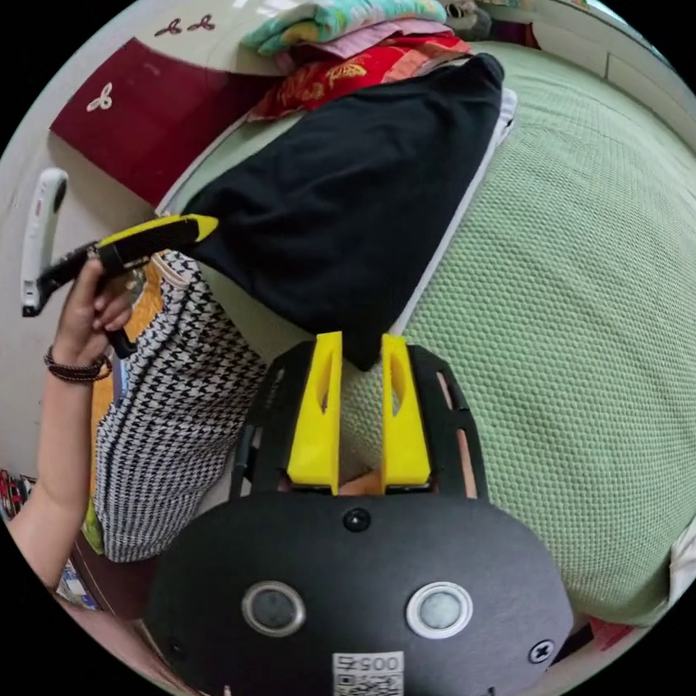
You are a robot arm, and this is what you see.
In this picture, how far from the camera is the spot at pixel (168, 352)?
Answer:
That's 493 millimeters.
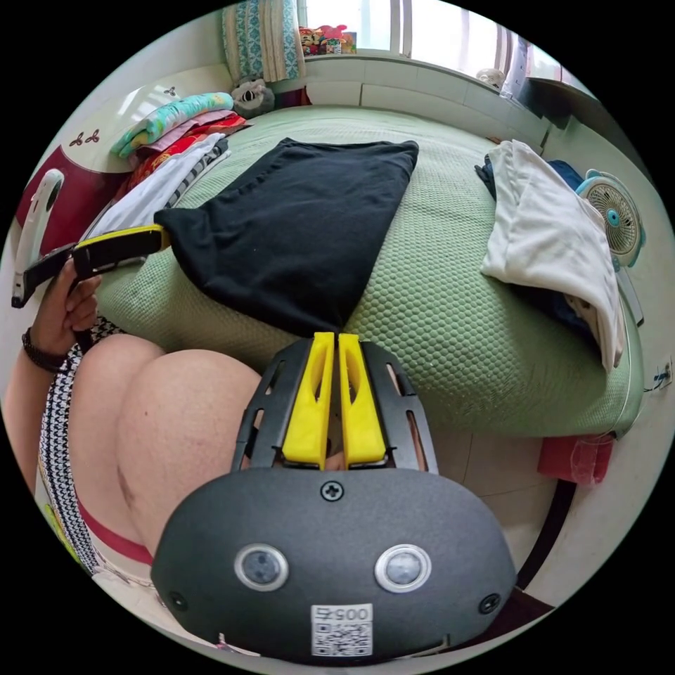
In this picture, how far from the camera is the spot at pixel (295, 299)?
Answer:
That's 207 millimeters.
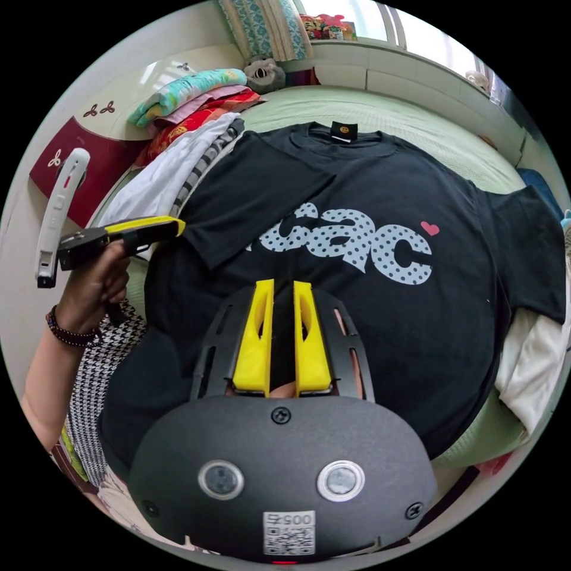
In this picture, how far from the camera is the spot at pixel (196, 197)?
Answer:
That's 274 millimeters.
